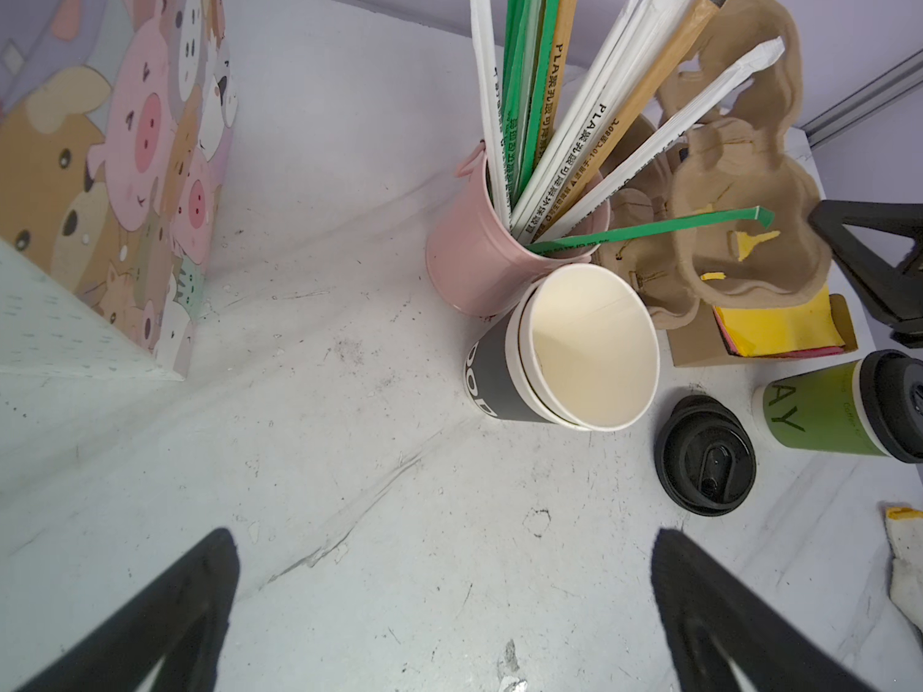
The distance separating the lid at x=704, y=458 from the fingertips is 0.35 m.
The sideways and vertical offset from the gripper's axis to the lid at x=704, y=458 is 0.22 m right and 0.18 m down.
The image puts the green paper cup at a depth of 0.34 m.
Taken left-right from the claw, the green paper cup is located 0.35 m right.
